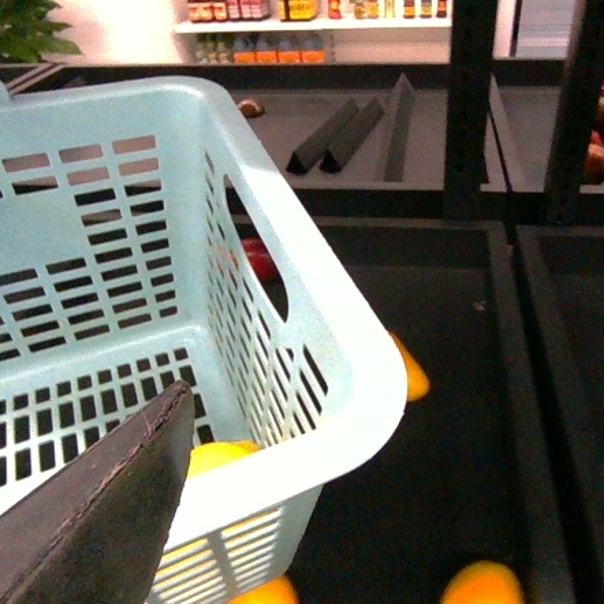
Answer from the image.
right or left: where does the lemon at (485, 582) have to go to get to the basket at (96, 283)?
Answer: left
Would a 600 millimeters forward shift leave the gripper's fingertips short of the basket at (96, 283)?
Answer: Nope.
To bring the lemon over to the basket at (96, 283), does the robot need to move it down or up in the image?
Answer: up
